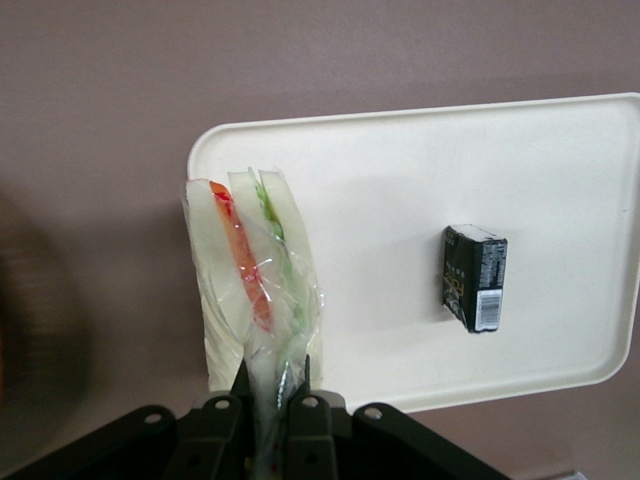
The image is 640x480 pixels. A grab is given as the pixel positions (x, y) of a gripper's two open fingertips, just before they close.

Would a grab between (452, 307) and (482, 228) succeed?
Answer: No

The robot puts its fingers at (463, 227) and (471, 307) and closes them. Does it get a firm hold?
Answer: No

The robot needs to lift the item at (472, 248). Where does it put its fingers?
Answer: [[425, 282], [507, 268]]

